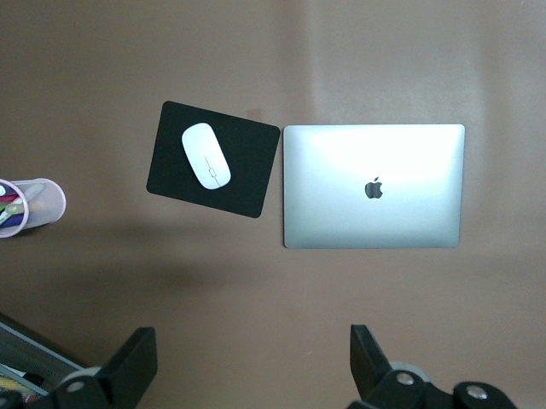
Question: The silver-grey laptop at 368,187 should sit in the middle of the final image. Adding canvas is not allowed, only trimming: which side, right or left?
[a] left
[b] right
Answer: a

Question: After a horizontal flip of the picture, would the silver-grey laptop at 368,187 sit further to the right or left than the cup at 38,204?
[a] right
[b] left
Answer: b

